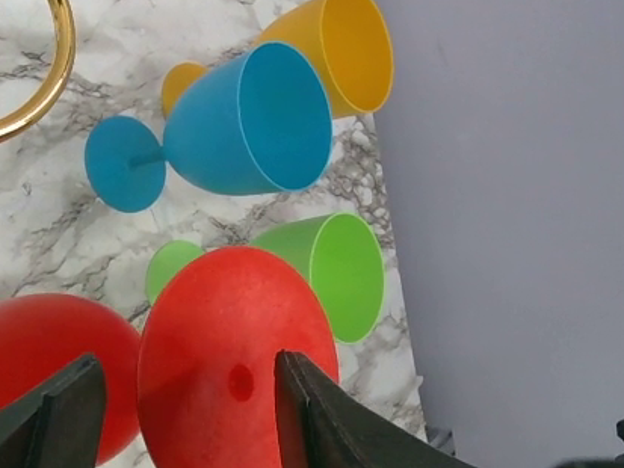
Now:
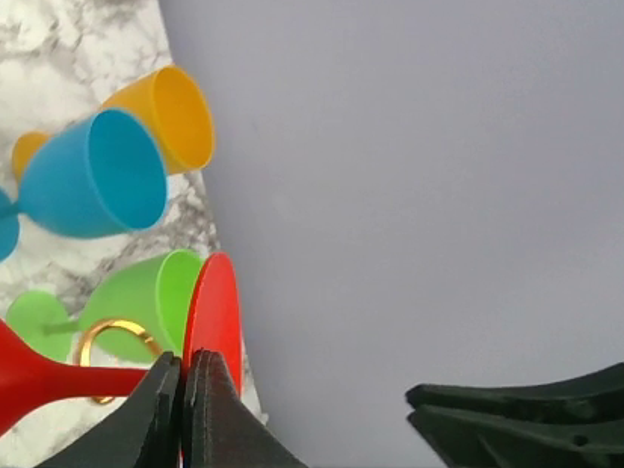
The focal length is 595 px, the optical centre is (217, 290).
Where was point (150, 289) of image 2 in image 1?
[305, 253]
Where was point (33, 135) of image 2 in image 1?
[186, 66]
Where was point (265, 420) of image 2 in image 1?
[418, 385]
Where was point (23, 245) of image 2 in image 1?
[169, 191]
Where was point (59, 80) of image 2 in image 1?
[217, 2]
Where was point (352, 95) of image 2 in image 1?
[575, 9]
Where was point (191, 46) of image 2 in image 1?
out of view
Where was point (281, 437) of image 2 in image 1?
[436, 403]
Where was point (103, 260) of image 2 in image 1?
[254, 207]
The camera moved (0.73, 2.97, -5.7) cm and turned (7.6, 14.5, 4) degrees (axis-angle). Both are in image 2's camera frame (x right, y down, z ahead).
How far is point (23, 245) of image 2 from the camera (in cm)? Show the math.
Match in image 1: (169, 191)
Lens distortion: small
With the camera's turn undone = (169, 191) rotated by (-7.6, -14.5, -4) degrees = (8, 277)
Disparity in y = 277 - 245 = 32 px
Pixels from centre = 277 - 290 = -13 px
Depth = (focal length * move down - pixels from centre * move ahead) / disparity = (595 * 2.97 - (-13) * (-5.7)) / 32 = (1767.15 - 74.1) / 32 = 1693.05 / 32 = 52.9 cm
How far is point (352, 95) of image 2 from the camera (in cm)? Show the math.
Match in image 1: (575, 9)
Lens distortion: too large to triangulate
Depth by eye ≈ 72.7 cm
